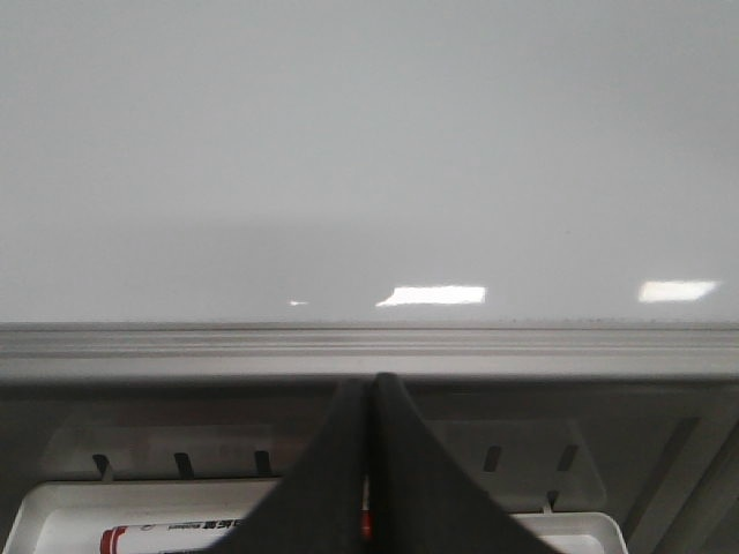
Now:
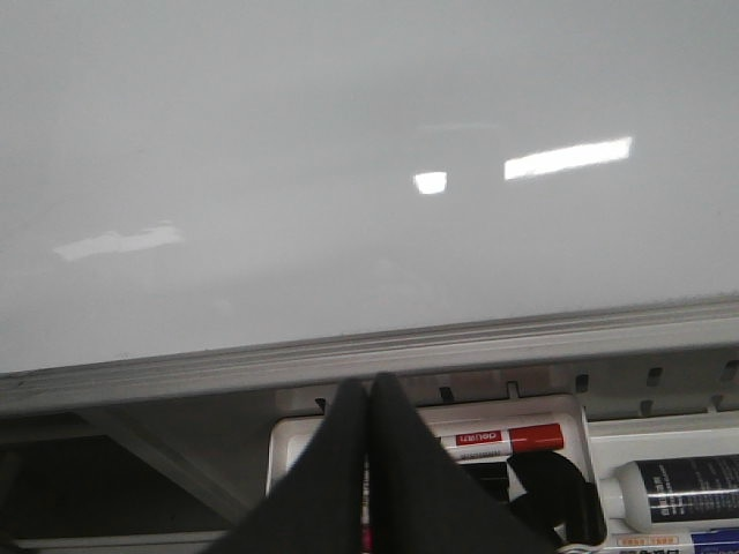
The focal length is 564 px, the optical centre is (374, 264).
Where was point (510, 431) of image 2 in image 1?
hidden
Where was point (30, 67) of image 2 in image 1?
out of view
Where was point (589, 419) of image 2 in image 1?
hidden
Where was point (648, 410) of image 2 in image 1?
hidden
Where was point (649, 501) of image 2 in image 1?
out of view
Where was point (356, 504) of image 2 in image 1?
on the gripper
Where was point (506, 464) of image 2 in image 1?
out of view
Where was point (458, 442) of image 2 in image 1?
hidden
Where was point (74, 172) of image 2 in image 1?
out of view
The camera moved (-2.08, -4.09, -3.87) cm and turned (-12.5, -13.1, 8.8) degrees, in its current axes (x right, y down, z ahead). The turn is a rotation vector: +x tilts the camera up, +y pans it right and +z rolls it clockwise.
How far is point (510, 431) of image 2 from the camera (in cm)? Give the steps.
Match in image 1: hidden, so can't triangulate
Depth by eye ≈ 34.8 cm
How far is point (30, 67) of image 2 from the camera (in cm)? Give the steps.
Match in image 1: out of view, so can't triangulate
Depth by eye ≈ 22.5 cm
